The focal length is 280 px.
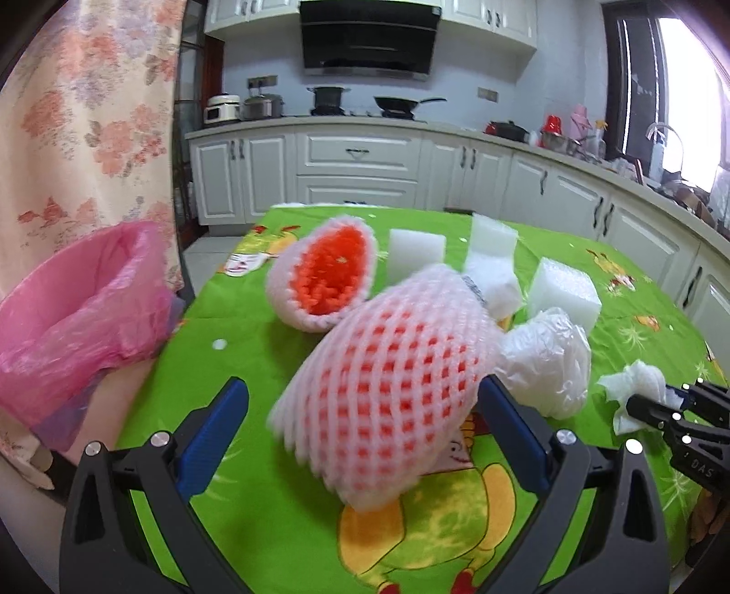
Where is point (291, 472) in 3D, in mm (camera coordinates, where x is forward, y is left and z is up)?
(130, 40, -93)

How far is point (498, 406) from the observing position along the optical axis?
9.0cm

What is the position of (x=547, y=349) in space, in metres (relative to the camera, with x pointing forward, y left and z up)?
(0.134, -0.104, -0.027)

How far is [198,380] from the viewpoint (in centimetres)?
17.2

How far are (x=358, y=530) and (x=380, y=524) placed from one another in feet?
0.037

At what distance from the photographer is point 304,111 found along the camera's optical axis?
174.6 centimetres

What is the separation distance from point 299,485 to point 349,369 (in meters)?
0.078

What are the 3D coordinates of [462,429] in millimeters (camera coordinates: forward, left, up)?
(156, -62, -80)

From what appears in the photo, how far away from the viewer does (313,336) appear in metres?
0.214

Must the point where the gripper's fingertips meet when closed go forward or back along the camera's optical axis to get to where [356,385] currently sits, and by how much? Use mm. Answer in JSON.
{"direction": "back", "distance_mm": 23}

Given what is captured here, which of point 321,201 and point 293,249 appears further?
point 321,201

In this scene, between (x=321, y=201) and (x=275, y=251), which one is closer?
(x=275, y=251)

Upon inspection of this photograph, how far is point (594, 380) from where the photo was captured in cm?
17.9

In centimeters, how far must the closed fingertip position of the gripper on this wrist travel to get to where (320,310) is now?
4.8

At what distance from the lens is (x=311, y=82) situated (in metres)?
1.607

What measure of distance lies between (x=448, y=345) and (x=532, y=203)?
1.528 m

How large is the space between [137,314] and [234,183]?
69.36 inches

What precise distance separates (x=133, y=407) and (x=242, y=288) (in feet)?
0.519

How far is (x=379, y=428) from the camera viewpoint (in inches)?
3.98

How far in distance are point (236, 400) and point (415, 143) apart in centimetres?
167.9

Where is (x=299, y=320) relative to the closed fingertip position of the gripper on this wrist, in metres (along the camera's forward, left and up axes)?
(0.023, 0.036, 0.024)

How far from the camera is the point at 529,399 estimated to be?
140 mm

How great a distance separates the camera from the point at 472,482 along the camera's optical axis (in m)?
0.126

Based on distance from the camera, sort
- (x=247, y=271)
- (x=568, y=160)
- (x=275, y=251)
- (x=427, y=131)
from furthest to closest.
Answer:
(x=427, y=131)
(x=568, y=160)
(x=275, y=251)
(x=247, y=271)

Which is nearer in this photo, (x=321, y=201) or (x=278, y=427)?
(x=278, y=427)

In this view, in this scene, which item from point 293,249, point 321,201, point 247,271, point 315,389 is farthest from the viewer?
point 321,201

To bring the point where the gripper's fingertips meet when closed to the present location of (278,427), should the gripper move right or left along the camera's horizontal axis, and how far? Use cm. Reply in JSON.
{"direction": "left", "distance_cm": 4.1}
